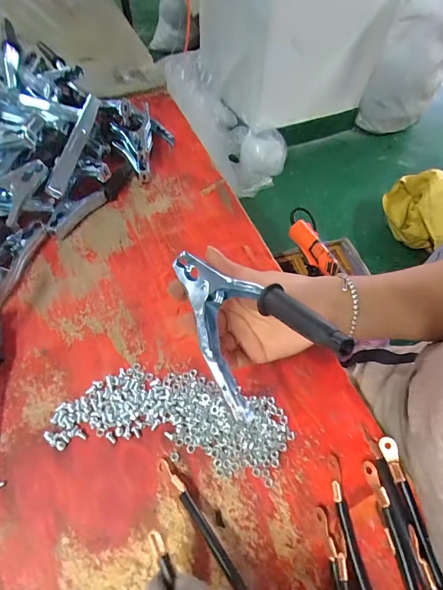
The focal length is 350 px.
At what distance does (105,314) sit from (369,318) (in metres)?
0.280

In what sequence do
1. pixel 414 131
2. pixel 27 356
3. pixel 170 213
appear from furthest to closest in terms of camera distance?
1. pixel 414 131
2. pixel 170 213
3. pixel 27 356

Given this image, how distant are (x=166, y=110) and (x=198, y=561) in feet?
2.225

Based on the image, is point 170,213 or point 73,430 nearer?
point 73,430

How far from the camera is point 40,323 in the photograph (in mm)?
393

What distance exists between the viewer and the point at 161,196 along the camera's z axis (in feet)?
1.689

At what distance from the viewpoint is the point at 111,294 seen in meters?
0.422

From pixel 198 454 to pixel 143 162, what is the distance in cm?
40.2

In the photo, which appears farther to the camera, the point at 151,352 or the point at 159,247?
the point at 159,247

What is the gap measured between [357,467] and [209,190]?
396 mm

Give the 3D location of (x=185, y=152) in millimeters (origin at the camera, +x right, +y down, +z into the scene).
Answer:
(-60, -235, 582)

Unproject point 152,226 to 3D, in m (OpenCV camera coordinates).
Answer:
(-0.094, -0.094, 0.479)

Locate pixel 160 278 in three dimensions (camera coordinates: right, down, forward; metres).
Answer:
(-0.075, -0.021, 0.437)

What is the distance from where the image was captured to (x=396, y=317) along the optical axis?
12.34 inches

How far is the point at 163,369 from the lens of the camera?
372mm

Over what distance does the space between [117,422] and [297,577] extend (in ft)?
0.657

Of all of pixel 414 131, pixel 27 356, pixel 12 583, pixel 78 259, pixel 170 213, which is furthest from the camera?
pixel 414 131

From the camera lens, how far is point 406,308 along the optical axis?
315 millimetres

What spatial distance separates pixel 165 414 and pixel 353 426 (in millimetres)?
185

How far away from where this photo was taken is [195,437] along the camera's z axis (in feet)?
1.096

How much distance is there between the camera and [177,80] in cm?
151.9

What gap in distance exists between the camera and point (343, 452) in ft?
1.098

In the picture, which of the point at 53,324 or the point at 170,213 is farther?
the point at 170,213
